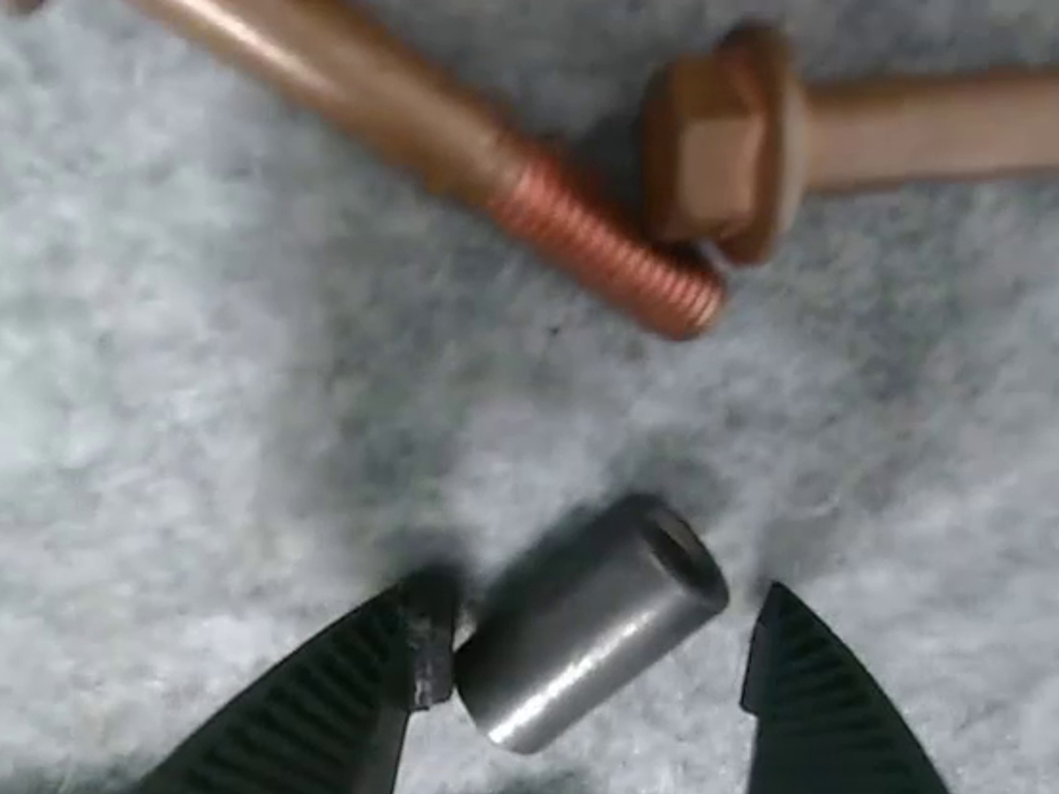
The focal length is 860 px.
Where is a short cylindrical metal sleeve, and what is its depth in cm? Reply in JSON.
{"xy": [587, 620], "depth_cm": 10.5}
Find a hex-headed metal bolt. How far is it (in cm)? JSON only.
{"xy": [396, 119], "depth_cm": 7.6}
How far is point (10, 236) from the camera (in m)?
0.089
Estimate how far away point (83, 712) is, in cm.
12.7
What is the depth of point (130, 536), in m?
0.110
